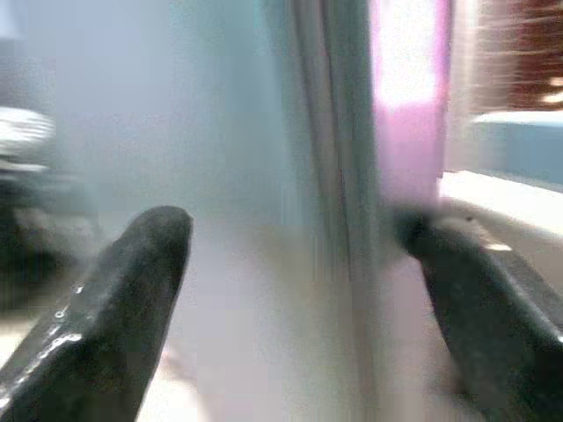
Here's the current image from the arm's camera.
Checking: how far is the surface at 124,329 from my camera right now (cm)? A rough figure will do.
6 centimetres
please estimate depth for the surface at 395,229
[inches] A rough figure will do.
4 inches
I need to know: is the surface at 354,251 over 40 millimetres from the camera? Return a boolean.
true
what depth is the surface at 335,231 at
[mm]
95 millimetres
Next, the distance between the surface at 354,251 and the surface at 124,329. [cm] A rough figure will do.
6 centimetres
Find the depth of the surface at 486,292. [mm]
67 millimetres
